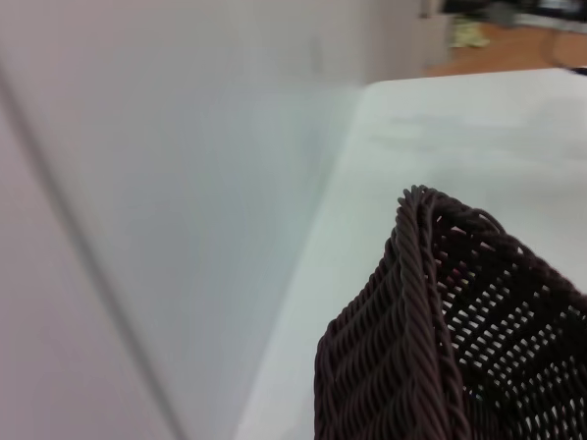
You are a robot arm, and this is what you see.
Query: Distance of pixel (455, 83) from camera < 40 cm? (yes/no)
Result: No
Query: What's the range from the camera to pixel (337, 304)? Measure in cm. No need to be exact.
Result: 52 cm
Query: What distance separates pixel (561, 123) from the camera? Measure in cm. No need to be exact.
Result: 68 cm
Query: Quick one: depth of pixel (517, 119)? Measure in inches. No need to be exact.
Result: 28 in
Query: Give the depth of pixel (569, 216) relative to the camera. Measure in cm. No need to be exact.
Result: 56 cm
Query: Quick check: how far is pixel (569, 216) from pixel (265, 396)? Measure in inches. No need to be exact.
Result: 13 in
